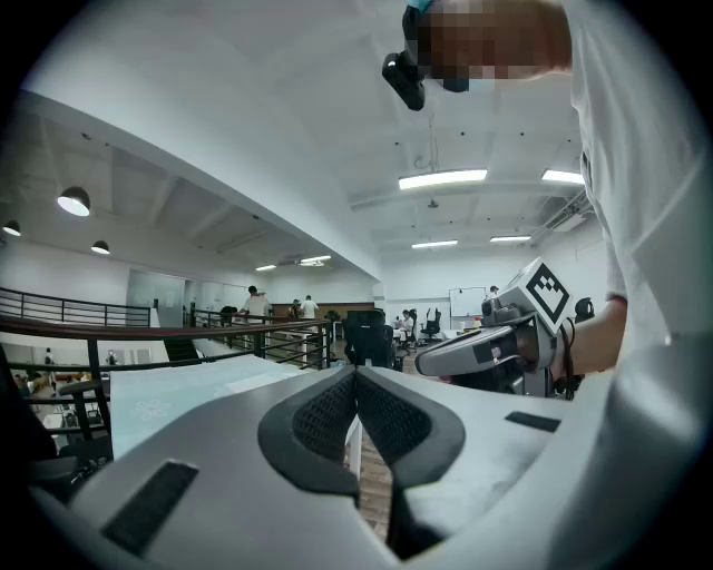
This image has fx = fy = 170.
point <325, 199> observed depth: 2.8 m
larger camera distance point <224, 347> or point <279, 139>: point <224, 347>
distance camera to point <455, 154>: 2.2 m
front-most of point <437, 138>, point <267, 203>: point <267, 203>
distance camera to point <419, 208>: 3.8 m
